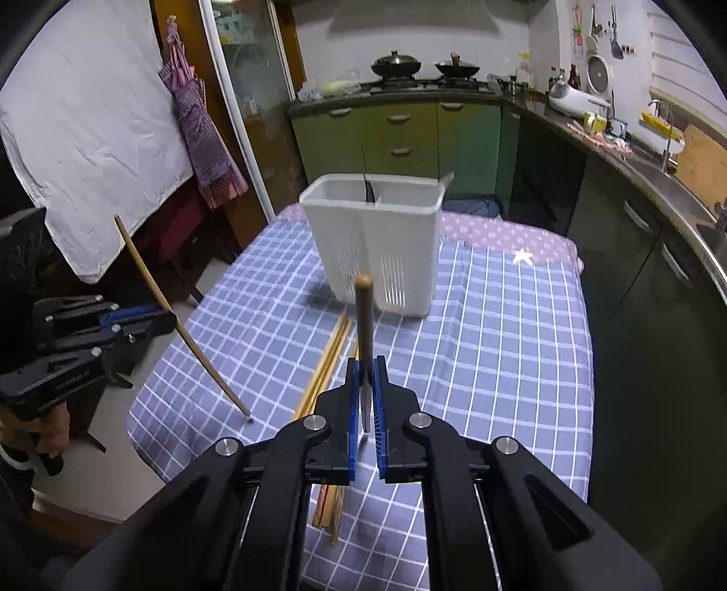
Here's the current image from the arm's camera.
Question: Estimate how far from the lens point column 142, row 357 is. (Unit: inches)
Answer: 52.4

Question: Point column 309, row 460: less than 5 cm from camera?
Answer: Nope.

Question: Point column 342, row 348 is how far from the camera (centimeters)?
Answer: 33.7

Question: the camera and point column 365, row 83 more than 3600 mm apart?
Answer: Nope.

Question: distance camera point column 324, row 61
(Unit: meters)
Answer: 1.480

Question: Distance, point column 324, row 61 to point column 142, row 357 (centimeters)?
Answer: 238.2

